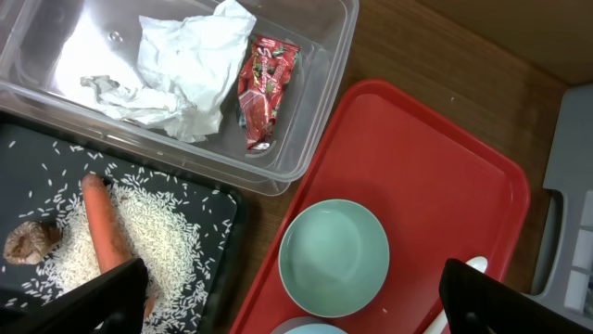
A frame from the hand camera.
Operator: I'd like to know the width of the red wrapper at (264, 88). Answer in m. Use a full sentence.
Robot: Width-wise, the red wrapper at (264, 88) comes in at 0.048 m.
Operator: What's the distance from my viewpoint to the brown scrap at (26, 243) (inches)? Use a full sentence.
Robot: The estimated depth of the brown scrap at (26, 243) from the camera is 10.4 in.
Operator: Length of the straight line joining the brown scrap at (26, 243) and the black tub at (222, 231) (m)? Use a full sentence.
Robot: The brown scrap at (26, 243) and the black tub at (222, 231) are 0.172 m apart.
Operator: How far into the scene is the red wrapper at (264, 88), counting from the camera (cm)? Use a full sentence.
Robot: The z-distance from the camera to the red wrapper at (264, 88) is 32.4 cm.
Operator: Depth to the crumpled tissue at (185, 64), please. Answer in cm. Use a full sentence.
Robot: The estimated depth of the crumpled tissue at (185, 64) from the camera is 30.1 cm.
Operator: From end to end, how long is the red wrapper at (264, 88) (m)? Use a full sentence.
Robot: The overall length of the red wrapper at (264, 88) works out to 0.107 m.
